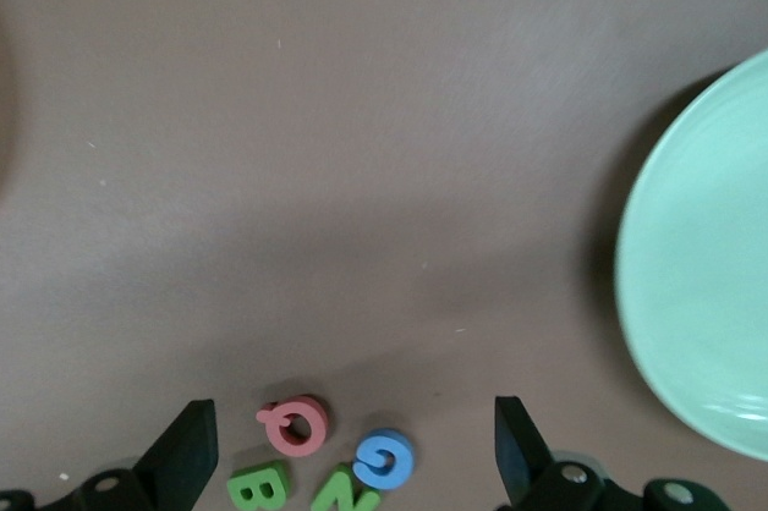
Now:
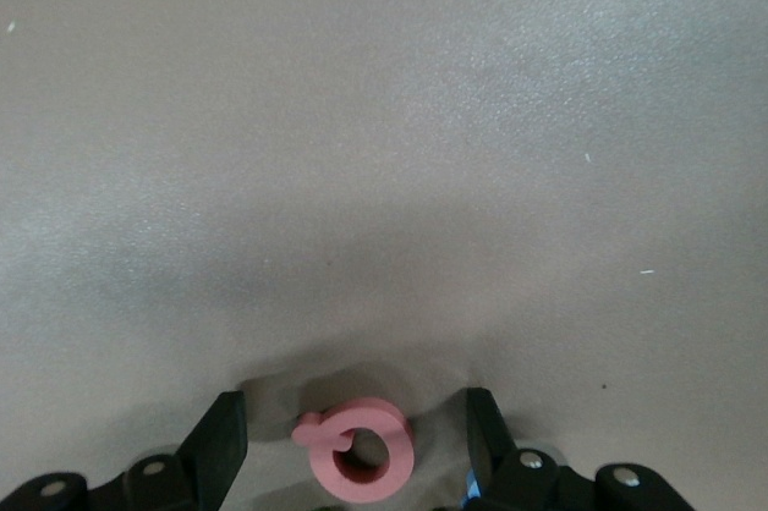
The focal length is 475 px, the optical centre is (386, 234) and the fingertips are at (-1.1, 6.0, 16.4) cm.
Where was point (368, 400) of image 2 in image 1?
[300, 398]
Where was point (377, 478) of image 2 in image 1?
[305, 442]
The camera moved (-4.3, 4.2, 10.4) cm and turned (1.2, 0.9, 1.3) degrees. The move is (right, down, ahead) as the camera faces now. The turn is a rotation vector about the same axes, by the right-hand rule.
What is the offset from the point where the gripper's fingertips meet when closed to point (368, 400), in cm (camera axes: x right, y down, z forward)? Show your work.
In image 1: (300, 398)
Lens distortion: small
Without the rotation = (300, 398) rotated by (-1.2, -0.9, -1.3) degrees = (295, 412)
Disparity in x = 295 - 368 = -73 px
Pixels from centre = 295 - 386 = -91 px
Depth = (focal length * move right - pixels from centre * move ahead) / disparity = (475 * (-4.3) - (-91) * 10.4) / (-73) = (-2042.5 - (-946.4)) / (-73) = -1096.1 / (-73) = 15.0 cm
Right of the camera = (x - centre x) * depth / focal length = (368 - 386) * 15.0 / 475 = -0.6 cm
Down from the camera = (y - centre y) * depth / focal length = (400 - 234) * 15.0 / 475 = 5.2 cm
From the fingertips = (right, down, depth) - fingertips = (-0.6, 5.2, 15.0) - (-1.1, 6.0, 16.4) = (0.5, -0.8, -1.4) cm
Is that point where the fingertips would close? yes
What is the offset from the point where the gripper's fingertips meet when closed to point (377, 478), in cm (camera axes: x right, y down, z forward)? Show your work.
In image 1: (305, 442)
Lens distortion: small
Without the rotation = (305, 442) rotated by (-1.2, -0.9, -1.3) degrees = (301, 456)
Disparity in x = 301 - 377 = -76 px
Pixels from centre = 301 - 386 = -85 px
Depth = (focal length * move right - pixels from centre * move ahead) / disparity = (475 * (-4.3) - (-85) * 10.4) / (-76) = (-2042.5 - (-884)) / (-76) = -1158.5 / (-76) = 15.2 cm
Right of the camera = (x - centre x) * depth / focal length = (377 - 386) * 15.2 / 475 = -0.3 cm
Down from the camera = (y - centre y) * depth / focal length = (478 - 234) * 15.2 / 475 = 7.8 cm
From the fingertips = (right, down, depth) - fingertips = (-0.3, 7.8, 15.2) - (-1.1, 6.0, 16.4) = (0.8, 1.8, -1.2) cm
Is that point where the fingertips would close? no
